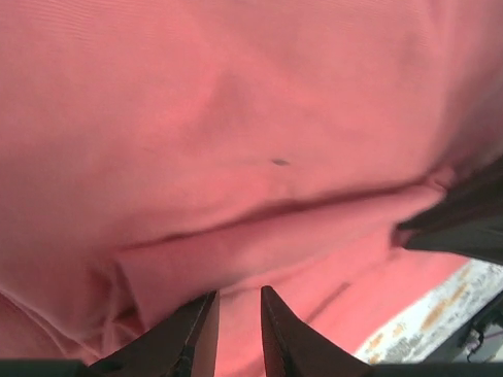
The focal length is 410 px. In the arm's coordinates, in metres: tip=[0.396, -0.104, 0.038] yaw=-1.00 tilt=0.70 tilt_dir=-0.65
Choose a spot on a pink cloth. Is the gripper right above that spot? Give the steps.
Pink cloth: pixel (151, 151)
Spot straight below the gripper: (232, 289)
Gap right in the picture ≈ -0.022 m
Gap up in the picture ≈ 0.060 m
Picture right, in the arm's axes = (cos(yaw), sin(yaw)) = (cos(-1.00), sin(-1.00)) = (0.540, -0.841)
Picture up, in the arm's axes = (-sin(yaw), cos(yaw)) = (0.841, 0.540)
Move = gap right * picture right + gap up * picture up = -0.022 * (0.540, -0.841) + 0.060 * (0.841, 0.540) = (0.039, 0.051) m
New position = tip + move = (0.396, -0.104) + (0.039, 0.051) = (0.435, -0.053) m
Length of the move = sqrt(0.039^2 + 0.051^2) = 0.064 m
Lined up (within 0.02 m)? 0.064 >= 0.02, so no
